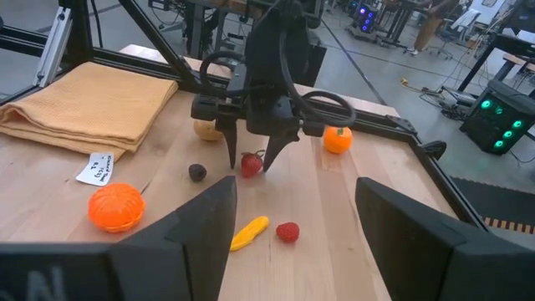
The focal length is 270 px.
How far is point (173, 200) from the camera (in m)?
0.333
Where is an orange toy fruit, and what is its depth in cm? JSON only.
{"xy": [115, 210], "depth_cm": 27.0}
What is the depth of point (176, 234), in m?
0.064
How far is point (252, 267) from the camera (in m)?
0.288
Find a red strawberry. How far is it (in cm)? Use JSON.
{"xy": [288, 228], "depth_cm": 32.0}
